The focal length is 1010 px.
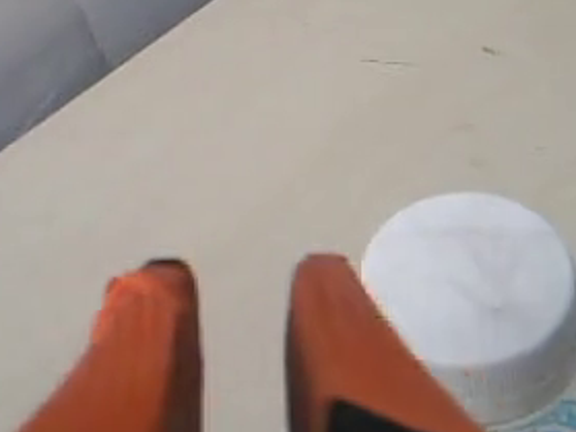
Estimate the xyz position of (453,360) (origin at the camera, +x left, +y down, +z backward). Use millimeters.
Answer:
(-28, 24, -183)

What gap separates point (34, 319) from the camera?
512 millimetres

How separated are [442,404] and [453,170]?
1.444ft

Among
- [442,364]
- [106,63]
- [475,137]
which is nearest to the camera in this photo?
[442,364]

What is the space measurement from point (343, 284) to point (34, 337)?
0.42m

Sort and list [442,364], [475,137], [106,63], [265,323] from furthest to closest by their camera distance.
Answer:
1. [106,63]
2. [475,137]
3. [265,323]
4. [442,364]

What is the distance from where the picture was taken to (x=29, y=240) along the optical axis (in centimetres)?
54.9

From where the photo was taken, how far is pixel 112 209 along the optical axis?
551mm

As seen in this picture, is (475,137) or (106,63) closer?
(475,137)

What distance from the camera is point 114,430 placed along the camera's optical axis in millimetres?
83

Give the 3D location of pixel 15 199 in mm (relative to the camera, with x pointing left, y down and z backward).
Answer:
(154, -9, -574)

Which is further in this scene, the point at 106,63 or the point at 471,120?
the point at 106,63

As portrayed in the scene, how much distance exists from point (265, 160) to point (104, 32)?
7.98 inches

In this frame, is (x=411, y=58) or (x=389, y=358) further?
(x=411, y=58)

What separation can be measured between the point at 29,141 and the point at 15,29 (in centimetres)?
8.7

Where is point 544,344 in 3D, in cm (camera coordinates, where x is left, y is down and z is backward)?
(-4.4, 2.1, -18.4)

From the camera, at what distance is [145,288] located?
0.11 meters

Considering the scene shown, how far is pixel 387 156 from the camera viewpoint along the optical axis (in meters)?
0.54

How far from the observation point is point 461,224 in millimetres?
201

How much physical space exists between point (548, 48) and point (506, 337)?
413 millimetres

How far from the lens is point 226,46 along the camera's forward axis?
0.63 metres

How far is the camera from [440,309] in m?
0.19

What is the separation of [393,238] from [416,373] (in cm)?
10.9
